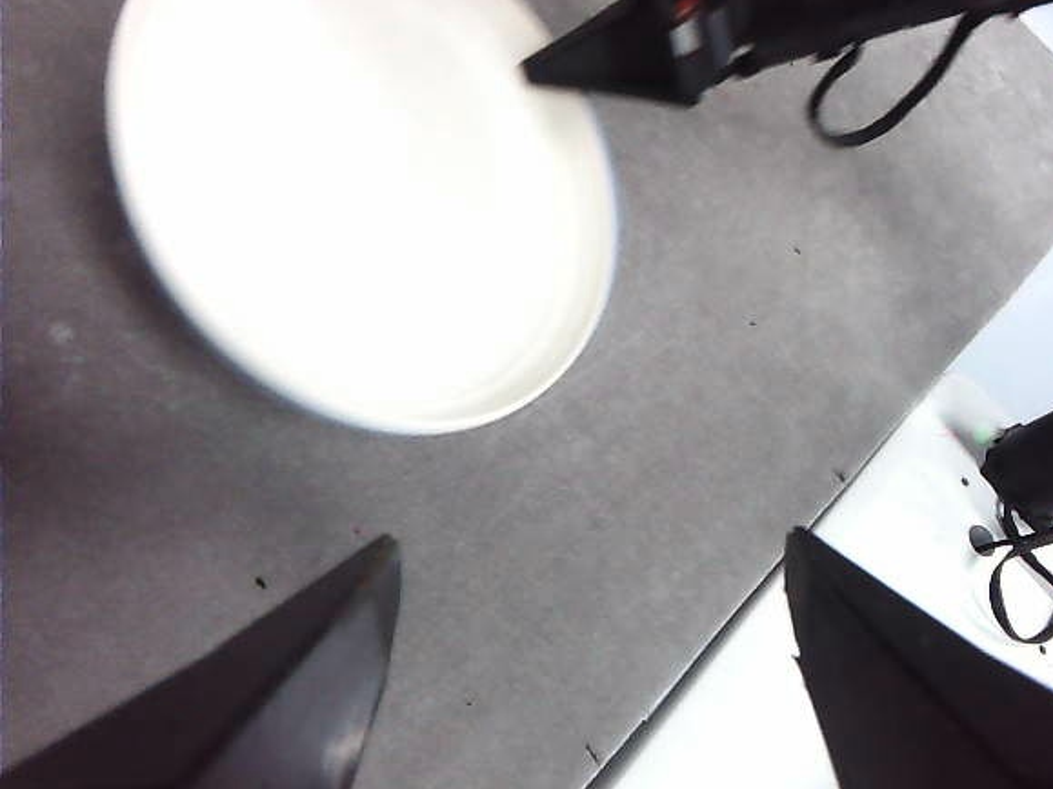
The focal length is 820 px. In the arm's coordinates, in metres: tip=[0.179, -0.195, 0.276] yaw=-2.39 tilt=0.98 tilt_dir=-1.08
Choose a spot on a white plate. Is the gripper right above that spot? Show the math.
White plate: at (355, 166)
Going straight down, the gripper lands at: (364, 766)
Error right in the picture: about -0.048 m
Error up in the picture: about 0.209 m
Picture right, in the arm's axes = (cos(yaw), sin(yaw)) = (cos(-2.39), sin(-2.39)) = (-0.731, -0.683)
Picture up, in the arm's axes = (-sin(yaw), cos(yaw)) = (0.683, -0.731)
Move = error right * picture right + error up * picture up = -0.048 * (-0.731, -0.683) + 0.209 * (0.683, -0.731) = (0.178, -0.120) m
Target = tip + move = (0.179, -0.195) + (0.178, -0.120) = (0.357, -0.315) m
Length of the move = sqrt(0.178^2 + (-0.120)^2) = 0.215 m
Lined up (within 0.02 m)? 0.215 >= 0.02, so no
